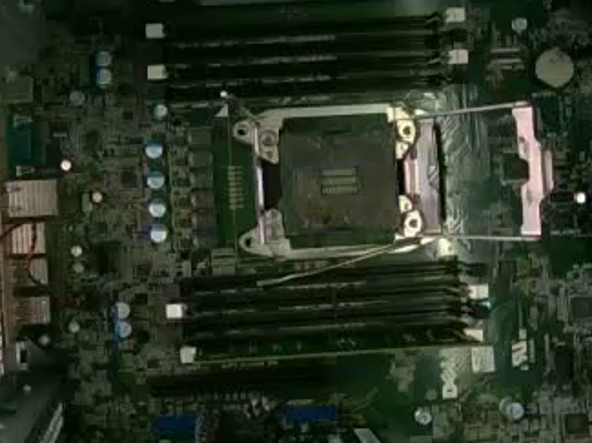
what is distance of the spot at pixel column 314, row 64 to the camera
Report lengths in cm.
Somewhere near 36.5 cm.
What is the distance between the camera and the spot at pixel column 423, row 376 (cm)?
Around 38.5 cm.
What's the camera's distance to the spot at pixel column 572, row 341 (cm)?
That's 39.7 cm.
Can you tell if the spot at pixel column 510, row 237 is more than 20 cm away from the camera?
yes
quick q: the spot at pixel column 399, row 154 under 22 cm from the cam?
no
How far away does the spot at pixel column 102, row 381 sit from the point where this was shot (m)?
Maybe 0.358 m.
